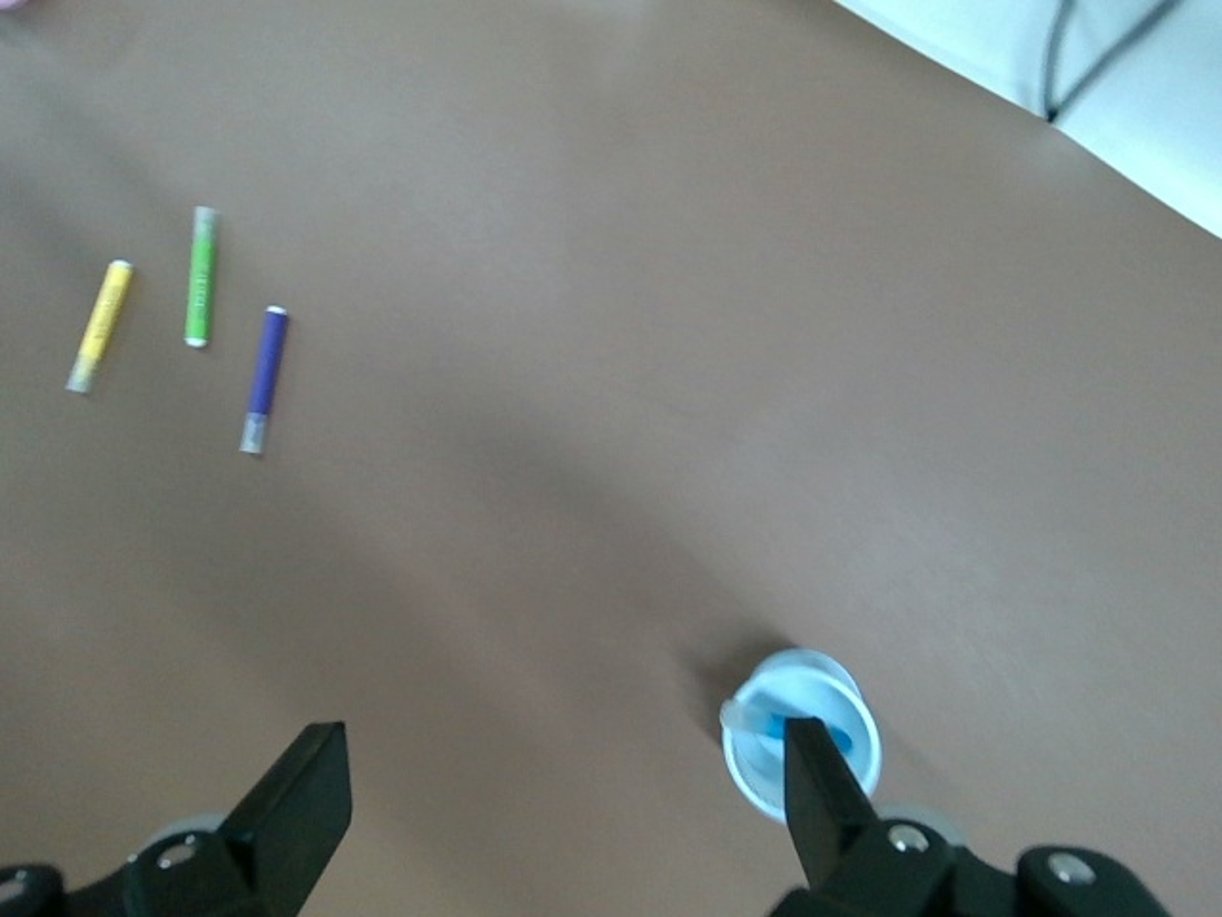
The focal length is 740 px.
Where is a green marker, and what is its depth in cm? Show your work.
Pixel: (205, 218)
Endpoints: (196, 347), (207, 208)
Apparent span = sqrt((207 - 196)^2 + (347 - 208)^2) = 139 px
True span ≈ 13.5 cm
Depth = focal length * true span / apparent span = 740 * 13.5 / 139 = 71.9 cm
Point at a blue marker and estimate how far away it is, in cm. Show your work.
Pixel: (277, 319)
Endpoints: (250, 454), (278, 307)
Apparent span = sqrt((278 - 250)^2 + (454 - 307)^2) = 150 px
True span ≈ 13.2 cm
Depth = focal length * true span / apparent span = 740 * 13.2 / 150 = 65.1 cm
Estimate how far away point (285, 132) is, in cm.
68.7
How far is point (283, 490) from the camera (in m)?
0.646
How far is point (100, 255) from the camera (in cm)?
72.4
